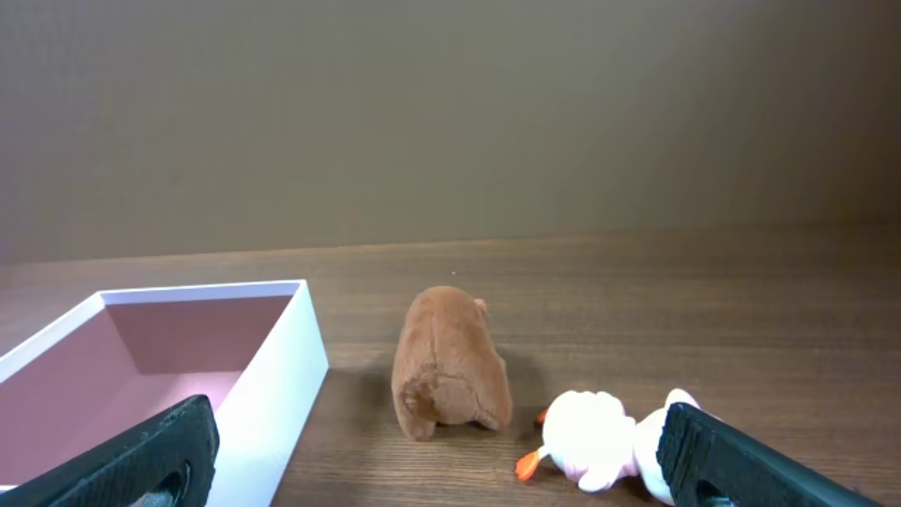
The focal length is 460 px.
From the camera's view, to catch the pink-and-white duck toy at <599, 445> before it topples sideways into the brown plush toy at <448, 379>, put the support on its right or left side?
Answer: Left.
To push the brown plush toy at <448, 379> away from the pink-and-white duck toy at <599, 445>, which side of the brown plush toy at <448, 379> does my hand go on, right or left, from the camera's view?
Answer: Right.
